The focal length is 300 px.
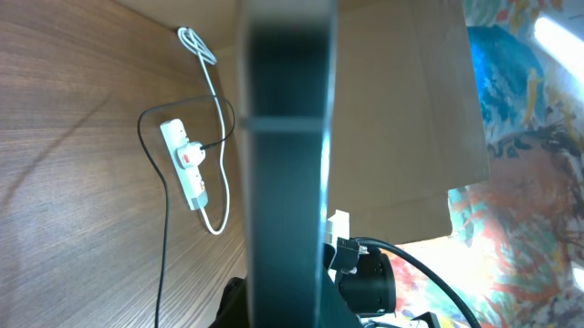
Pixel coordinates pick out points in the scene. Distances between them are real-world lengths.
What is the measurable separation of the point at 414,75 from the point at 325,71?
986 millimetres

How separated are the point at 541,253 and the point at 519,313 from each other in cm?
54.9

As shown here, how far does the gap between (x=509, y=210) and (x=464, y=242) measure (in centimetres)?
43.1

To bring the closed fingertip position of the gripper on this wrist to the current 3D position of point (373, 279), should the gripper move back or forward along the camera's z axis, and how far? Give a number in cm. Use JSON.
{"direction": "forward", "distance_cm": 17.6}

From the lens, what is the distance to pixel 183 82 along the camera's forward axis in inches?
29.33

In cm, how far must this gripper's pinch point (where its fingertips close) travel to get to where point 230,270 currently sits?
75.4

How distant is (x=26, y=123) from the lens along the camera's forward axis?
1.155 feet

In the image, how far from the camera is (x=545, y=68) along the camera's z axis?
86.26 inches

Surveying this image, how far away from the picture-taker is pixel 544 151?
89.66 inches

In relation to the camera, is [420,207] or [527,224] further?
[527,224]

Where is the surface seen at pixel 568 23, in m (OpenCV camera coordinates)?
(1.997, -1.028, 2.128)

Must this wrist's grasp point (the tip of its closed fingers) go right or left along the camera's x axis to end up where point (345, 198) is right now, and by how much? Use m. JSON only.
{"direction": "right", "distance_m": 0.179}

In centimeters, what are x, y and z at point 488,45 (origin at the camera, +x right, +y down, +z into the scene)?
(149.7, -91.6, 223.3)

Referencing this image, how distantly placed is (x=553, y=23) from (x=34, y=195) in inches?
112.20

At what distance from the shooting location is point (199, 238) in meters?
0.670

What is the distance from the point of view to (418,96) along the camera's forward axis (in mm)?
929

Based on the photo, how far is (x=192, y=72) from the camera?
31.82 inches

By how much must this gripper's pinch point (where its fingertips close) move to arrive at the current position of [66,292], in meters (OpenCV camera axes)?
(-0.275, 0.123, 0.261)

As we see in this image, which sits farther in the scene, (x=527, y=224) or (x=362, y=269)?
(x=527, y=224)

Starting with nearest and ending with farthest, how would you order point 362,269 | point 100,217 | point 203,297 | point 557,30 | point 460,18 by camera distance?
point 362,269
point 100,217
point 203,297
point 460,18
point 557,30

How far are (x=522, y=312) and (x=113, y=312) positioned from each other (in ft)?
10.349

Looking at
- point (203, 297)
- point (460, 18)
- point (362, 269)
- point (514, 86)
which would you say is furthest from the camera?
point (514, 86)

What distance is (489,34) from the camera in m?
2.220

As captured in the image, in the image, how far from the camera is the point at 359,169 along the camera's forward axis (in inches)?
38.57

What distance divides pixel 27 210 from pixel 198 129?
1.530 ft

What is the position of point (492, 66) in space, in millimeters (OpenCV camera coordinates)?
(1537, -762, 2251)

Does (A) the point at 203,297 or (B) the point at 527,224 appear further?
(B) the point at 527,224
